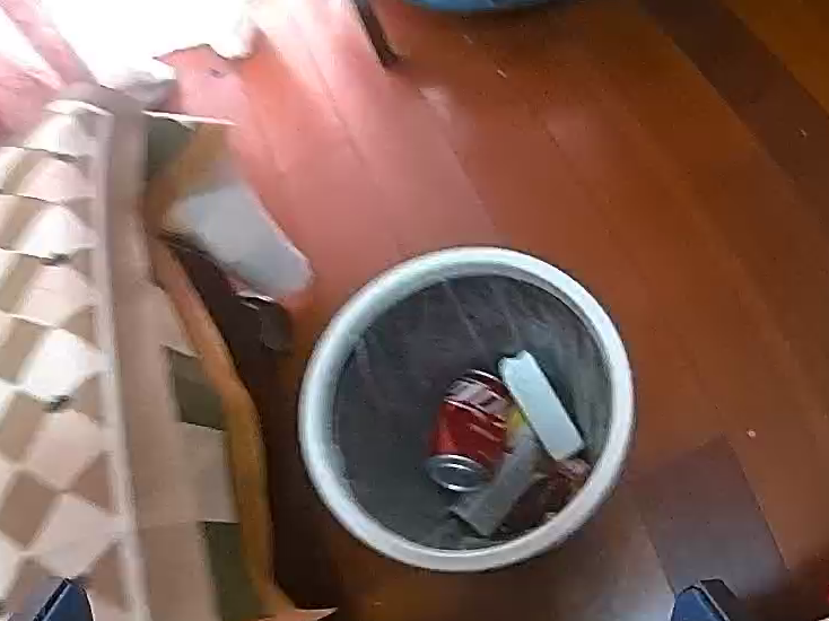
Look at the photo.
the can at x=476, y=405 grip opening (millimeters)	74
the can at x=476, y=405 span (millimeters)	124
